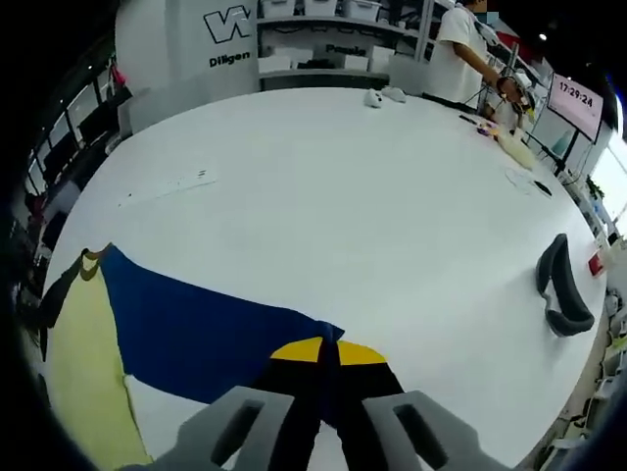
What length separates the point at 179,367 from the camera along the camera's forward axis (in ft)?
0.45

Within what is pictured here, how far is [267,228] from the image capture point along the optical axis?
0.805 feet

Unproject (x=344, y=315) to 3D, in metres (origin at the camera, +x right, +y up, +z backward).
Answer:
(0.019, -0.067, -0.190)

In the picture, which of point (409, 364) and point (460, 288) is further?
point (460, 288)

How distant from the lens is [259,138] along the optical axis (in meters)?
0.38

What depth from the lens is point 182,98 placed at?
1.977 feet

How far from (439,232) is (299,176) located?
0.22 m

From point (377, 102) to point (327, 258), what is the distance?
22.16 inches

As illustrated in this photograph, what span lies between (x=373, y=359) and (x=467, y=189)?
37.9cm

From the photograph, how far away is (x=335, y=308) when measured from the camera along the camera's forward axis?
194mm

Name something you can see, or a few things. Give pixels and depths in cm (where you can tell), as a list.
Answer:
- person [468, 54]
- blue sleeve [211, 339]: 15.8 cm

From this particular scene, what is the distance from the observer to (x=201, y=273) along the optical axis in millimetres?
207

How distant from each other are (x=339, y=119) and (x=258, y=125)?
0.664 feet

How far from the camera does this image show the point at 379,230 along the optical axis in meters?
0.25

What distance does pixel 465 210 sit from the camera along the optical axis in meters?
0.28

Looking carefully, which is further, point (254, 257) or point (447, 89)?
point (447, 89)

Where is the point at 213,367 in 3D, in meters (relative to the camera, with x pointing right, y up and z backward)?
(-0.100, -0.110, -0.143)
